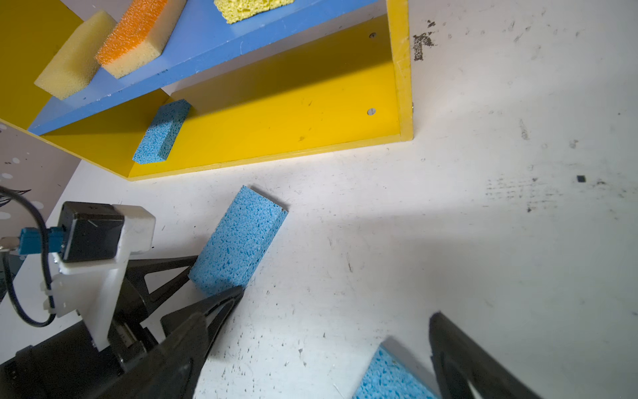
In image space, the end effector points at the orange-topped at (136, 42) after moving up.
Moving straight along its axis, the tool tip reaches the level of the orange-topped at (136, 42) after 178 millimeters.
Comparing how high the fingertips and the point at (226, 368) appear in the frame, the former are higher.
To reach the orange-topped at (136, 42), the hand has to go left.
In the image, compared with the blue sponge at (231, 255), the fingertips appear lower.
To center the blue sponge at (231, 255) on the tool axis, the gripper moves 100 millimeters to the left and 82 millimeters down.
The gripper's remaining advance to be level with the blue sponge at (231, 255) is 138 millimeters.
